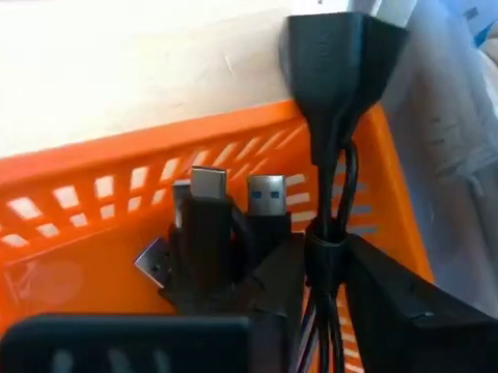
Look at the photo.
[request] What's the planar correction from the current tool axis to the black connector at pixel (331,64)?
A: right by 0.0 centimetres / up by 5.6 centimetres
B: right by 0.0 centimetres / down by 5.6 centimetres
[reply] A
